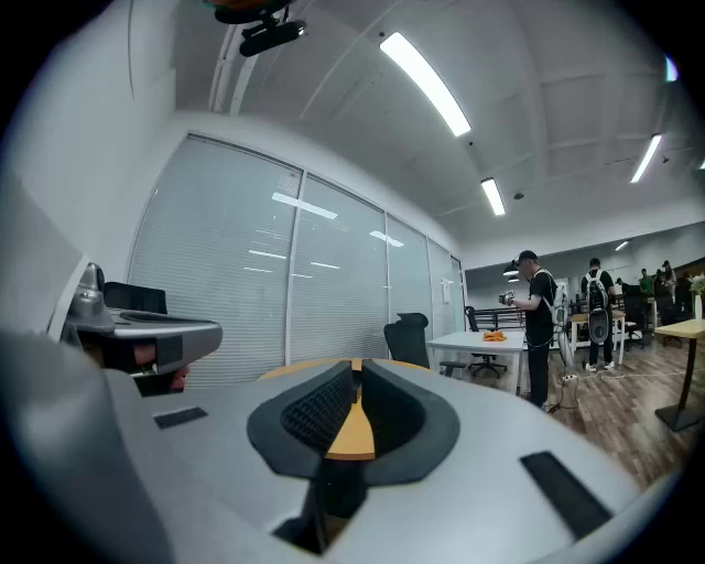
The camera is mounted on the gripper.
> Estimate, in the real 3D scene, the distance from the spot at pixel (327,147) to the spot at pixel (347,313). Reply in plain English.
Estimated: 1.87 meters.
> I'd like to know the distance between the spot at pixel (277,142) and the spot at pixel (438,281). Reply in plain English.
Roughly 3.11 meters.
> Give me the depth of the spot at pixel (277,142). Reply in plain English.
1.21 meters from the camera.
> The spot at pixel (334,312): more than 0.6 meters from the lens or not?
yes
